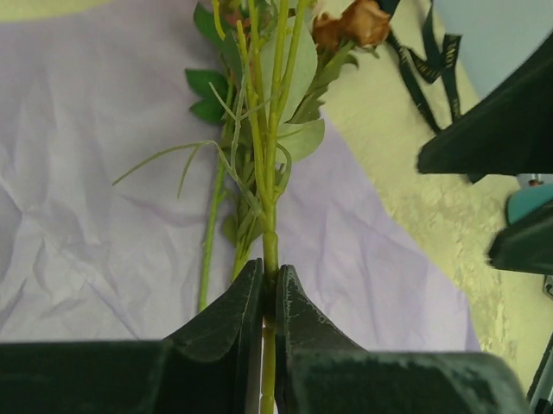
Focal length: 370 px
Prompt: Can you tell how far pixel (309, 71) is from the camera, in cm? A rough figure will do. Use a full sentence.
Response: Pixel (309, 71) sits 17 centimeters from the camera.

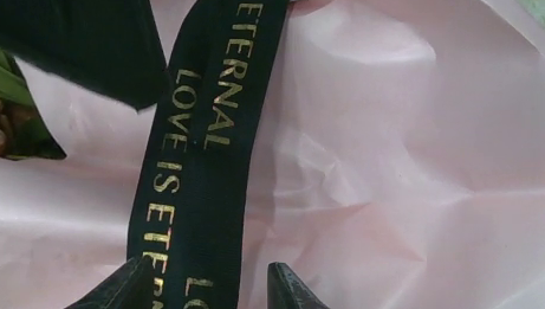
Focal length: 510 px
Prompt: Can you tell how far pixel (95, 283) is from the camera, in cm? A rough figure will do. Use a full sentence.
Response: Pixel (95, 283) sits 21 centimeters from the camera.

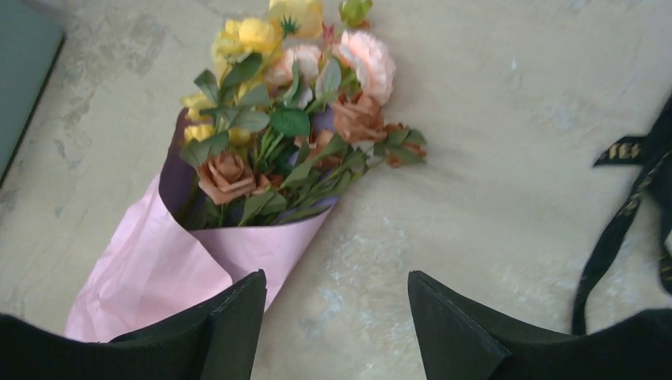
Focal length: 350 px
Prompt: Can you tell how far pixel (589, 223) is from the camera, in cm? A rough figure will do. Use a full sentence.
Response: Pixel (589, 223) sits 28 centimeters from the camera.

